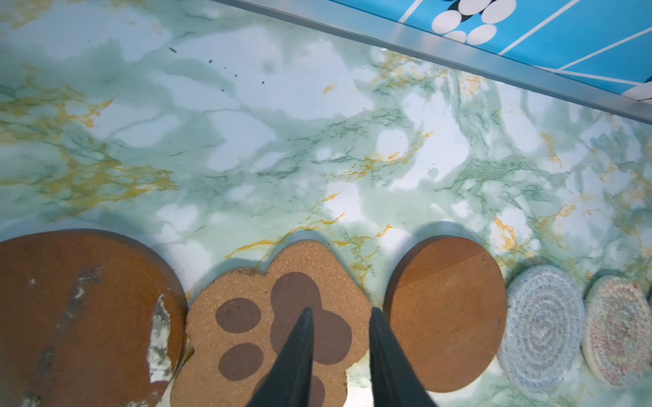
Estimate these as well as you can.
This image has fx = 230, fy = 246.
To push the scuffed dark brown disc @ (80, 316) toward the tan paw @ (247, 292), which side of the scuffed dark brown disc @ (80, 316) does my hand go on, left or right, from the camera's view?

Left.

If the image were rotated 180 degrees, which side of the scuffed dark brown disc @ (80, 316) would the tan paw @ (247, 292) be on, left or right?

Left.

